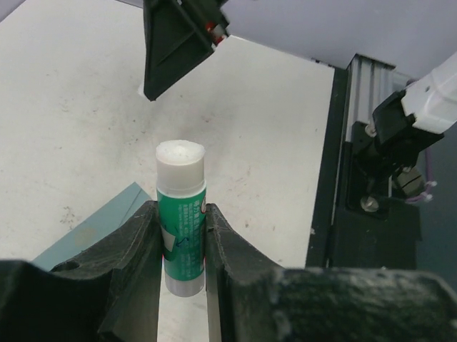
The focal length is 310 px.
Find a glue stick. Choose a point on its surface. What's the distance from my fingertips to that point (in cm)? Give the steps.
Where the fingertips would meet: at (182, 209), depth ≈ 14.9 cm
Glue stick: at (181, 179), depth ≈ 10.8 cm
Ahead = object depth - fingertip depth = 10.8 - 14.9 = -4.1 cm
Right of the fingertips ≈ 0.1 cm
Down from the fingertips ≈ -1.5 cm
Straight-line distance = √(ahead² + right² + down²) = √((-4.1)² + 0.1² + (-1.5)²) = 4.4 cm
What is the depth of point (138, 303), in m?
0.085
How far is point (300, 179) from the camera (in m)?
0.527
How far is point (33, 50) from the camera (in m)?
0.608
